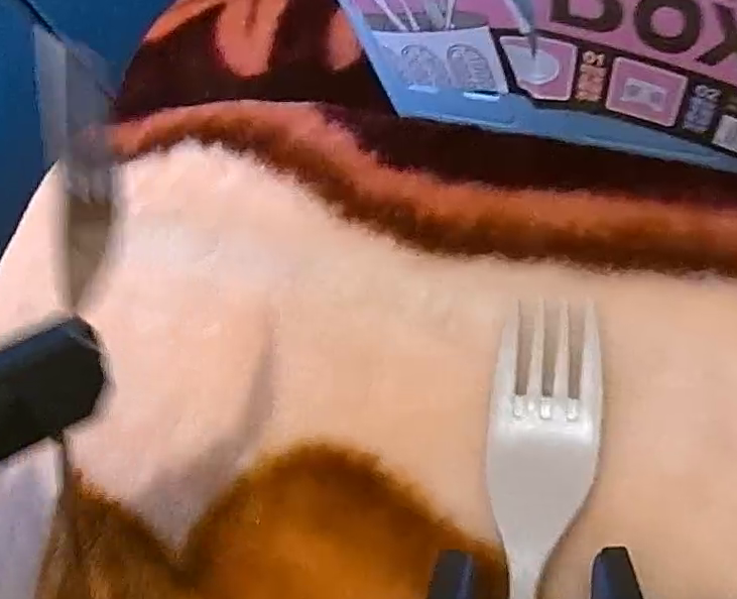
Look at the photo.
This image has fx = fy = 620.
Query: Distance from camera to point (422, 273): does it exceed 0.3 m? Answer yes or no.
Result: No
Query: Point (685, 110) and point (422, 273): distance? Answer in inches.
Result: About 3.2 in
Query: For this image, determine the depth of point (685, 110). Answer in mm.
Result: About 139 mm
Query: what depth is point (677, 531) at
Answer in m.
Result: About 0.108 m
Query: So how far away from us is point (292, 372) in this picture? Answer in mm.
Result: About 170 mm
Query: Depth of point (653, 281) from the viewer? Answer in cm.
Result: About 13.8 cm
